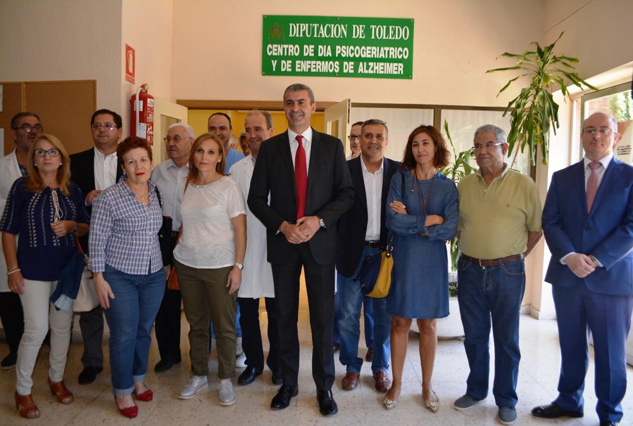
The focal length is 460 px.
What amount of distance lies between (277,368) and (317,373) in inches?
18.0

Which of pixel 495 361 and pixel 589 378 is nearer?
pixel 495 361

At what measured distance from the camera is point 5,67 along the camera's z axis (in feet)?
14.0

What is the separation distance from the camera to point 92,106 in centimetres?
418

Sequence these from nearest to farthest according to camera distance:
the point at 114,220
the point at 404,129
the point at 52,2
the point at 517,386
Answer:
the point at 114,220 → the point at 517,386 → the point at 52,2 → the point at 404,129

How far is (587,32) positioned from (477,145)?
8.23 ft

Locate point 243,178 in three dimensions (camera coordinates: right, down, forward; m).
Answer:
(-0.50, -0.24, 3.14)

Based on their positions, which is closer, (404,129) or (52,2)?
(52,2)

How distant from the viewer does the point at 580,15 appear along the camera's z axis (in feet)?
14.5

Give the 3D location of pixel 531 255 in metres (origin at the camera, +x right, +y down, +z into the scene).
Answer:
(2.40, 0.47, 5.17)

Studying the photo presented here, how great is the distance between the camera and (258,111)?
11.0 ft

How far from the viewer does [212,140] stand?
279 centimetres

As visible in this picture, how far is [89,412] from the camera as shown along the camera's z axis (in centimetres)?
270

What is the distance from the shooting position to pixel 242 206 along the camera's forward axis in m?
2.79

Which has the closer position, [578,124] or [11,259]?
[11,259]

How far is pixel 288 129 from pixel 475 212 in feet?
4.00

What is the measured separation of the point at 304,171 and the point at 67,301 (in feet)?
5.16

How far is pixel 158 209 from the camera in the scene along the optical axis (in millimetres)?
2727

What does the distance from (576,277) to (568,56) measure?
2.91 m

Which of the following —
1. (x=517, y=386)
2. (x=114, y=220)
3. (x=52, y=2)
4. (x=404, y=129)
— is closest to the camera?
(x=114, y=220)

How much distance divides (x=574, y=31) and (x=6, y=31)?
535cm

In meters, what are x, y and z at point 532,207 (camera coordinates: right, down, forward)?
(1.24, -0.03, 2.65)

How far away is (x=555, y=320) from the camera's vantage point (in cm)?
498
